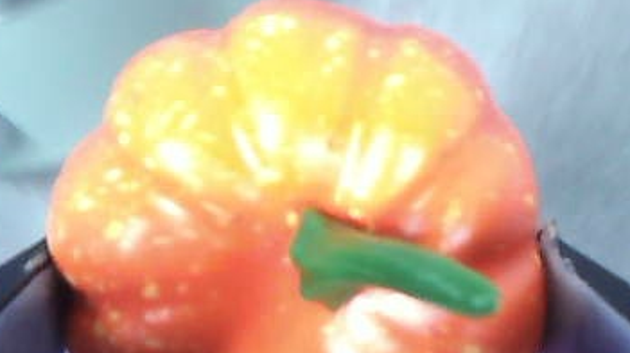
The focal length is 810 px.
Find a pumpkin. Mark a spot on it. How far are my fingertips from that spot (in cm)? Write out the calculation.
Where the fingertips would meet: at (302, 253), depth: about 13.4 cm
Pumpkin: at (297, 253), depth: about 9.7 cm
Forward = object depth - fingertip depth = 9.7 - 13.4 = -3.7 cm
Right of the fingertips: about -0.1 cm
Down from the fingertips: about -0.7 cm
Distance = sqrt(forward^2 + right^2 + down^2) = sqrt((-3.7)^2 + (-0.1)^2 + (-0.7)^2) = 3.8 cm
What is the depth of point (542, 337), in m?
0.112
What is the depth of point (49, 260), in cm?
10.7
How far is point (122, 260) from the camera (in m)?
0.099
